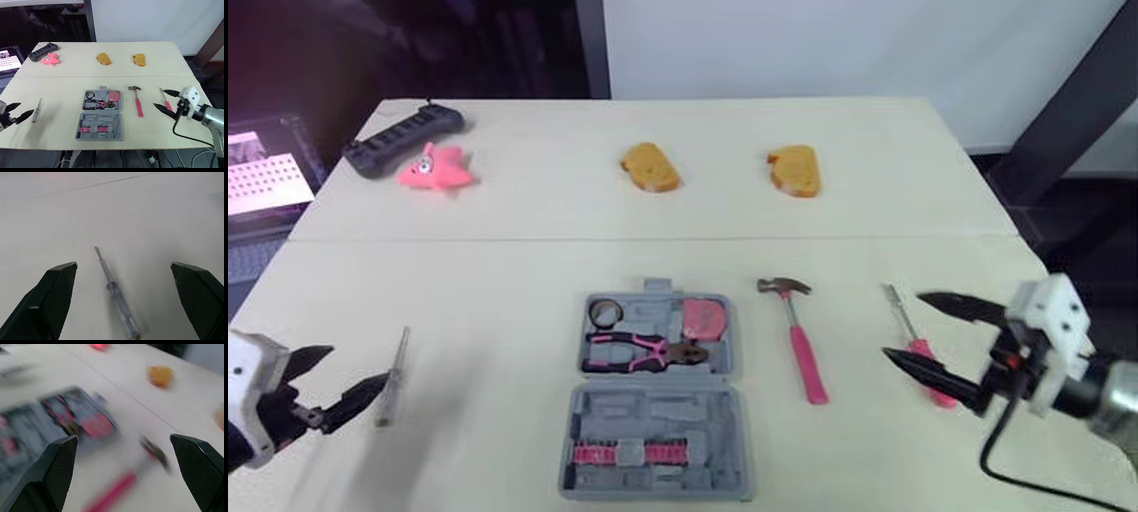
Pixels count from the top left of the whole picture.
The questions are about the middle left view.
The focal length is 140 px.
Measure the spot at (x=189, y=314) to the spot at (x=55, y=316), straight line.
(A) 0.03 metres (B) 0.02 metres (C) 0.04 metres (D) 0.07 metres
D
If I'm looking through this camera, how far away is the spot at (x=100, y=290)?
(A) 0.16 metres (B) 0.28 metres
A
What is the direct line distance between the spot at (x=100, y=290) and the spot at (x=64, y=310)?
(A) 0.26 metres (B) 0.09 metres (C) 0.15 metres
B
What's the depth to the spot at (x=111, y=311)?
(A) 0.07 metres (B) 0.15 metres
B
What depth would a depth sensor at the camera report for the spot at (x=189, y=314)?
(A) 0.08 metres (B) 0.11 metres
A
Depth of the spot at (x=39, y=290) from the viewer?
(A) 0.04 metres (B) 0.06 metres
B
